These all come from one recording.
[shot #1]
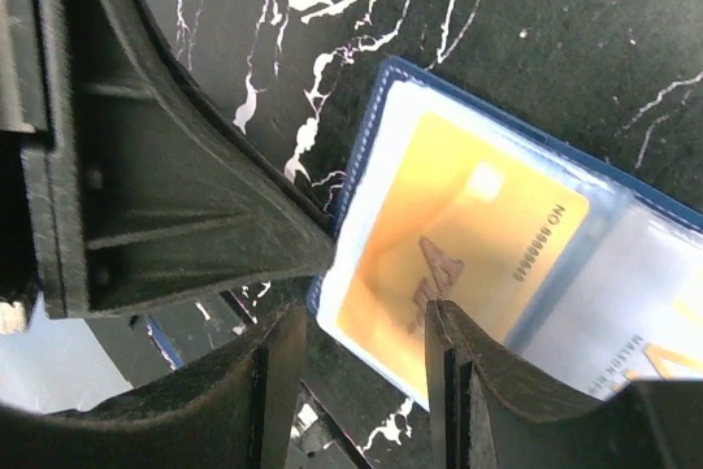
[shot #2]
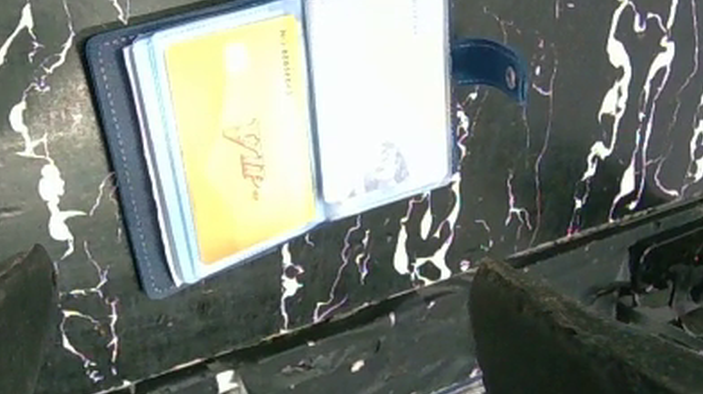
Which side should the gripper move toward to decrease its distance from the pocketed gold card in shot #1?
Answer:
right
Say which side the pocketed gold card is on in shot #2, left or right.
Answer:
left
